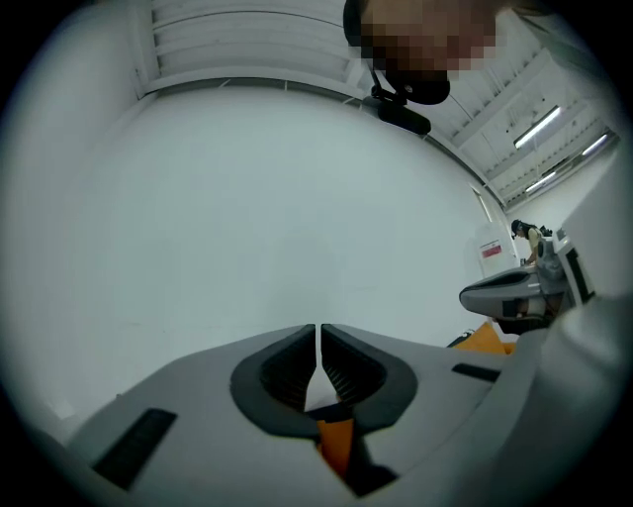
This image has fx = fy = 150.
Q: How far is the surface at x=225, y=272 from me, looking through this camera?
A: 15.2 in.
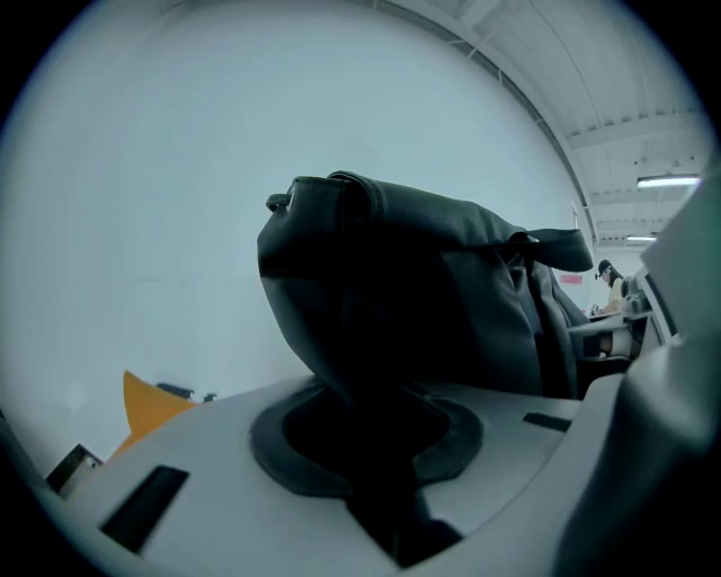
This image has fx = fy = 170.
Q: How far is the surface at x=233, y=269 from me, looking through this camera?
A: 12.6 in.
